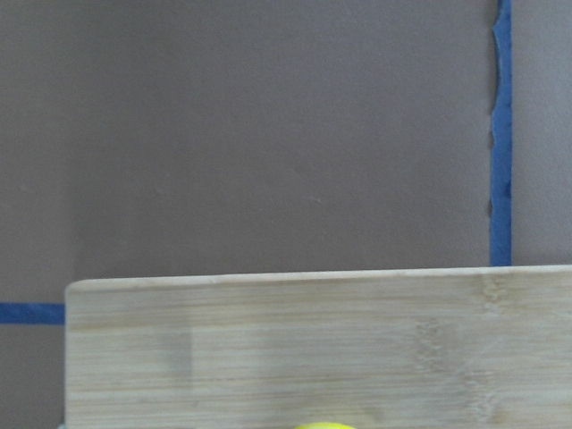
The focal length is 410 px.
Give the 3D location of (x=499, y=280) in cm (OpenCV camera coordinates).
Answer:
(9.4, 3.0, 18.2)

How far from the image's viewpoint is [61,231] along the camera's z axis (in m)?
0.199

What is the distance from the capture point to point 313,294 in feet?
0.597

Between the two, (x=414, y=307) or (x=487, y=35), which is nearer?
(x=414, y=307)

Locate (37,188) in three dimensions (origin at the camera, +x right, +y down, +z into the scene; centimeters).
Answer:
(-12.1, -1.2, 20.0)

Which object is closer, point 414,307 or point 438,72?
point 414,307

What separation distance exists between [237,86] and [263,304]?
0.345ft

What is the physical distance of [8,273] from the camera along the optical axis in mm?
198

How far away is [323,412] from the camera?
0.589ft

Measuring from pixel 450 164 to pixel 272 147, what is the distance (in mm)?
87

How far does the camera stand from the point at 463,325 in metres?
0.181

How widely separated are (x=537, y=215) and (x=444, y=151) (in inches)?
2.14

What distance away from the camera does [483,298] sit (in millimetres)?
182

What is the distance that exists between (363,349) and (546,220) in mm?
109

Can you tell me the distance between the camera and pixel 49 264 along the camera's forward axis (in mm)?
198

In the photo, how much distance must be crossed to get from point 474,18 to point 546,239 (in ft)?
0.374

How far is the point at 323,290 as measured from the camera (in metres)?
0.182

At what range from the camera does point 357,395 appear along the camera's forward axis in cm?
18.0

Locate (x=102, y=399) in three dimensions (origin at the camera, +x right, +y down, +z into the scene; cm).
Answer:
(-8.1, 8.1, 18.0)

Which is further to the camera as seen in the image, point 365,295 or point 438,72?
point 438,72

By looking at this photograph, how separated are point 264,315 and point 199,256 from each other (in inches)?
1.69
